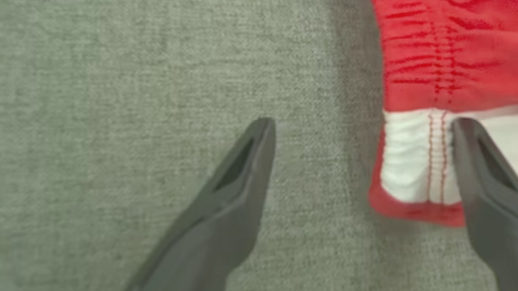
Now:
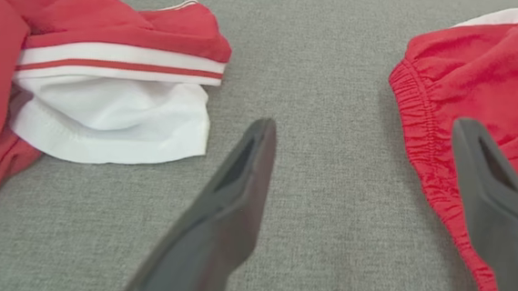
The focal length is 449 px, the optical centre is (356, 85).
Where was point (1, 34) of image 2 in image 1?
out of view
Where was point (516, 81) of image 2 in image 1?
out of view
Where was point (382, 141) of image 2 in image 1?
out of view
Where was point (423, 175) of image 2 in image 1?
out of view
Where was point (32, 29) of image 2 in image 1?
out of view
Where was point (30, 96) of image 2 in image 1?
out of view
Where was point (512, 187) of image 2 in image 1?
on the gripper
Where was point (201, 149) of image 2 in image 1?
out of view
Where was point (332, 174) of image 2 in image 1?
out of view
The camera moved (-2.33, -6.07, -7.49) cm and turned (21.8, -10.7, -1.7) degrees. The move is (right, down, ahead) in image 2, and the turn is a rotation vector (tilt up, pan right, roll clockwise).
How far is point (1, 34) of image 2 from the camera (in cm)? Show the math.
In image 1: out of view, so can't triangulate
Estimated depth ~ 20.4 cm
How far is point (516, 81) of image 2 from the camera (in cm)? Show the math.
In image 1: out of view, so can't triangulate
Estimated depth ~ 27.8 cm
